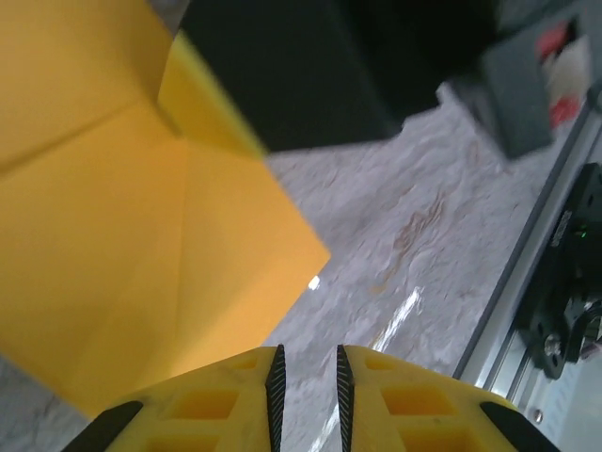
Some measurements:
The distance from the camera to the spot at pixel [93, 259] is 10.6 centimetres.
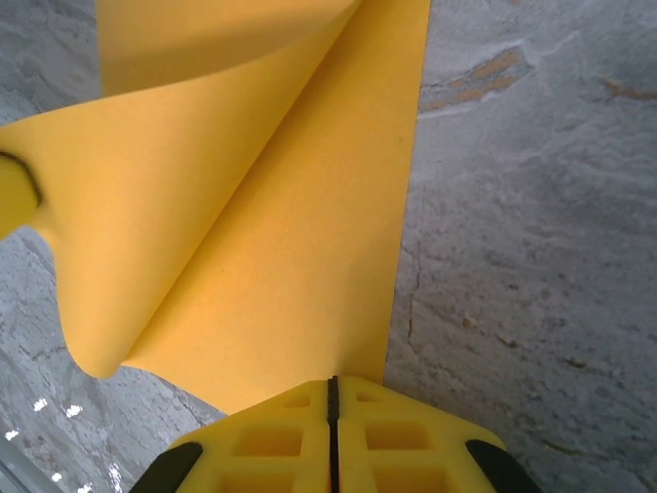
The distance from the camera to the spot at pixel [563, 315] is 6.7 centimetres.
